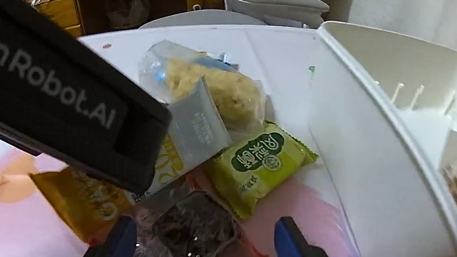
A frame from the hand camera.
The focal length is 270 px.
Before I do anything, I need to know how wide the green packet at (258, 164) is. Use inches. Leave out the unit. 1.5
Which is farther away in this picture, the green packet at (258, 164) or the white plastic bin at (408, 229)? green packet
